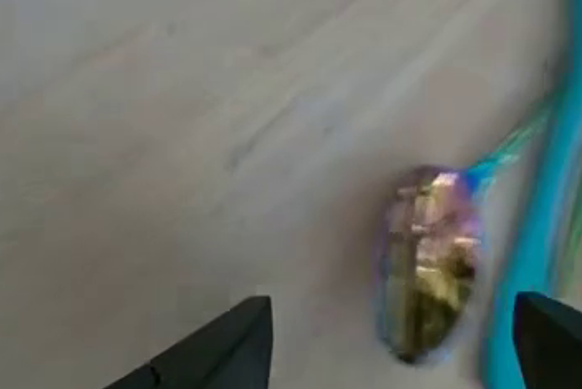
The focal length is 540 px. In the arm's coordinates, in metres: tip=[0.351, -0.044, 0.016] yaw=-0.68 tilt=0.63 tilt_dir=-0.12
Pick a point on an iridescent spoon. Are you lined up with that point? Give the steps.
Iridescent spoon: pixel (424, 260)
Where the gripper would land, going straight down: (370, 305)
Offset right in the picture ≈ 0.009 m
Offset up in the picture ≈ 0.010 m
Picture right, in the arm's axes = (cos(yaw), sin(yaw)) = (cos(-0.68), sin(-0.68)) = (0.778, -0.629)
Picture up, in the arm's axes = (-sin(yaw), cos(yaw)) = (0.629, 0.778)
Move = offset right × picture right + offset up × picture up = 0.009 × (0.778, -0.629) + 0.010 × (0.629, 0.778) = (0.013, 0.002) m
Goal = tip + move = (0.351, -0.044) + (0.013, 0.002) = (0.364, -0.042) m
Length of the move = √(0.013² + 0.002²) = 0.013 m
Lined up (within 0.02 m)? 0.013 < 0.02, so yes
